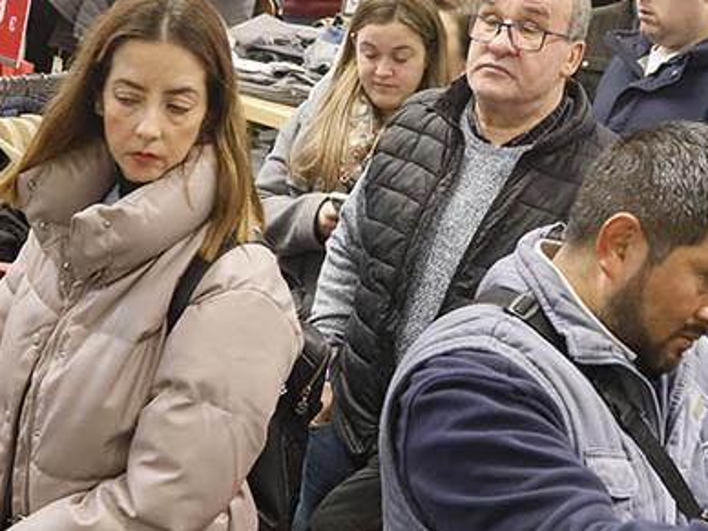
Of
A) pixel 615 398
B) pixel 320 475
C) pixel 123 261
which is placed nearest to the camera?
pixel 615 398

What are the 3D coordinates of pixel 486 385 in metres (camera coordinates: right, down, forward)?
(0.14, 0.13, 1.76)

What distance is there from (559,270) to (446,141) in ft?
4.38

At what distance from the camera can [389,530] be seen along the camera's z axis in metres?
1.93

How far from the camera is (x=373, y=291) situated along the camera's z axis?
127 inches

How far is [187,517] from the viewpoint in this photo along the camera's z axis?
2.42 meters

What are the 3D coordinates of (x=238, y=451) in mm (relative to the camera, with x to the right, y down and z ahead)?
(-169, 274, 2453)

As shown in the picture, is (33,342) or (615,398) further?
(33,342)

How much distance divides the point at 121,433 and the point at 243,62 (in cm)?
364

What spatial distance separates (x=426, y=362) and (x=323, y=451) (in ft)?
5.65

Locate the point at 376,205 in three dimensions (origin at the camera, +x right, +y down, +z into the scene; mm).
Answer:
(47, -120, 3260)

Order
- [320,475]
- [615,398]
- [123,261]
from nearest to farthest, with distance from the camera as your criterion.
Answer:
[615,398], [123,261], [320,475]

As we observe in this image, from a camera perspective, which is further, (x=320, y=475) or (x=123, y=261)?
(x=320, y=475)

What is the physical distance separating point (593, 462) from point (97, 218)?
94cm

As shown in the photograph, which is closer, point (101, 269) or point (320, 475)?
point (101, 269)

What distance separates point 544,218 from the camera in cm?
305

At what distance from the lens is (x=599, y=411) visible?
1829 mm

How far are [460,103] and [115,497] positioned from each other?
1.22 metres

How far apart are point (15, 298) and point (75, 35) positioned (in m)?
3.54

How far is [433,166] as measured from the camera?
3215mm

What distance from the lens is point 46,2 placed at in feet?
19.7

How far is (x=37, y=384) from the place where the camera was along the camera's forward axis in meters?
2.50

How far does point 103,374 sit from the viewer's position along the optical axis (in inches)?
95.6
